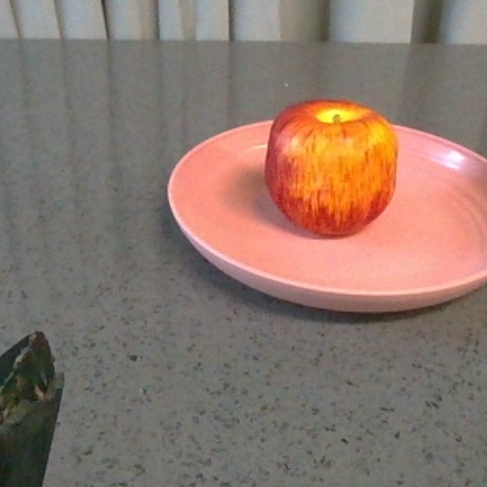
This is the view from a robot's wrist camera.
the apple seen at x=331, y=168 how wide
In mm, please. 67 mm
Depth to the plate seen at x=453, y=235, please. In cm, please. 33.9 cm
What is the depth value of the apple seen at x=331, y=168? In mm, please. 305 mm
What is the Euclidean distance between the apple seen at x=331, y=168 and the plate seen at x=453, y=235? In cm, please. 8.6 cm
